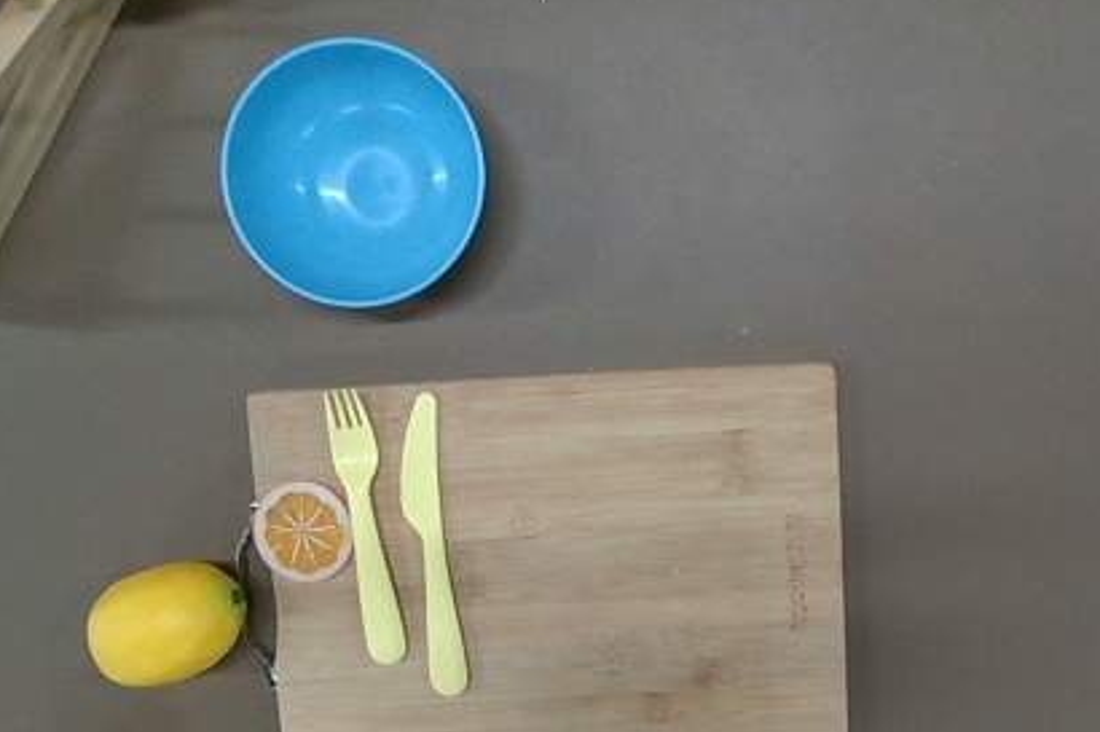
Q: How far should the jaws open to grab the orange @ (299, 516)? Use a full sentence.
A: The width across the orange @ (299, 516) works out to 55 millimeters.
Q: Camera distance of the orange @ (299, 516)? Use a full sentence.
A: From the lens, the orange @ (299, 516) is about 580 millimeters away.
